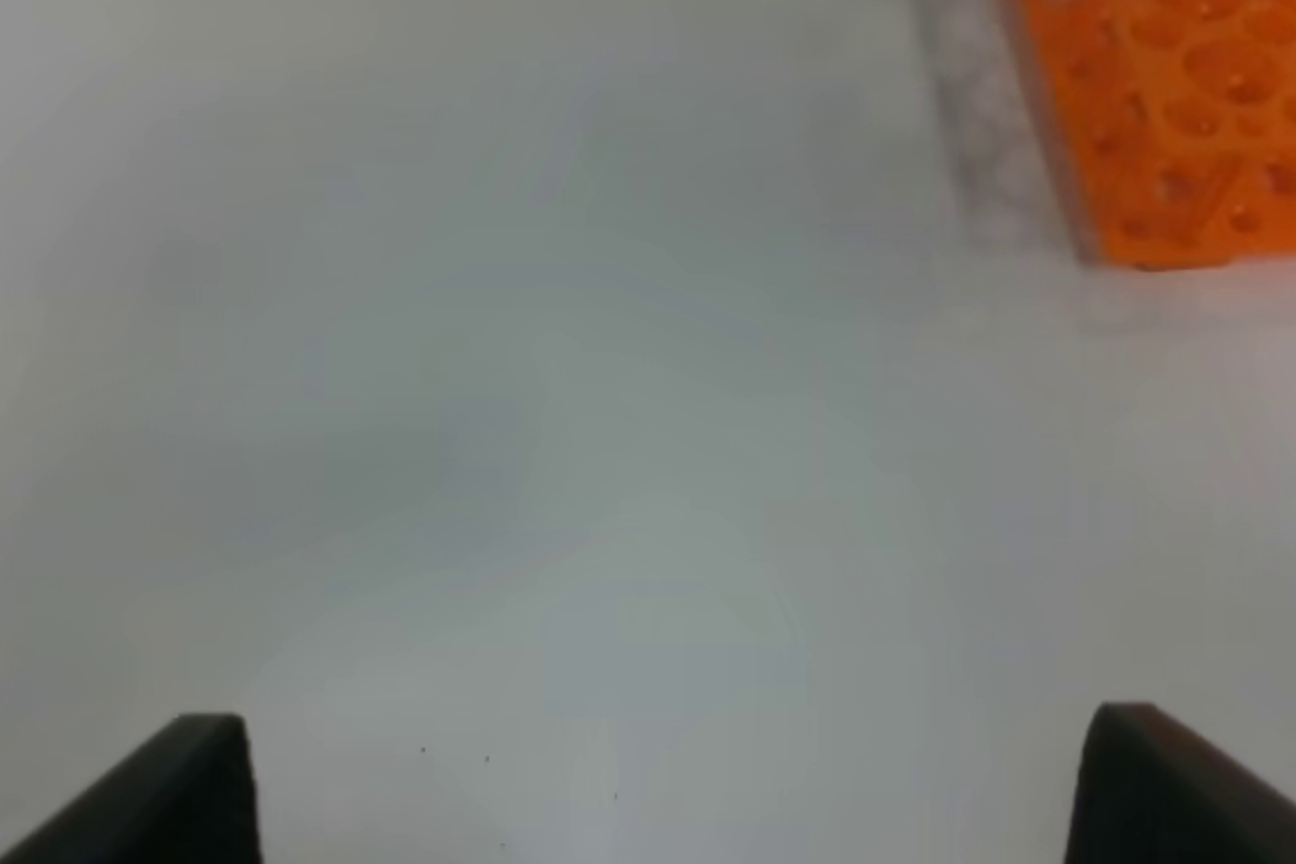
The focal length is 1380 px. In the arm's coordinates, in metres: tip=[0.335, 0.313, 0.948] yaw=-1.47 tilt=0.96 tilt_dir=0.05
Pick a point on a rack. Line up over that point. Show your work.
Rack: pixel (1189, 83)
Where the gripper would land: below the image
Error right in the image ~ 0.179 m
Error up in the image ~ 0.275 m
Image right, in the arm's axes = (cos(yaw), sin(yaw)) = (cos(-1.47), sin(-1.47)) = (0.101, -0.995)
Image up, in the arm's axes = (-sin(yaw), cos(yaw)) = (0.995, 0.101)
Move = error right * image right + error up * image up = 0.179 * (0.101, -0.995) + 0.275 * (0.995, 0.101) = (0.292, -0.150) m
Goal = tip + move = (0.335, 0.313) + (0.292, -0.150) = (0.627, 0.163) m
Distance to move = sqrt(0.292**2 + (-0.150)**2) = 0.328 m
Lined up already (within 0.02 m)? 0.328 >= 0.02, so no
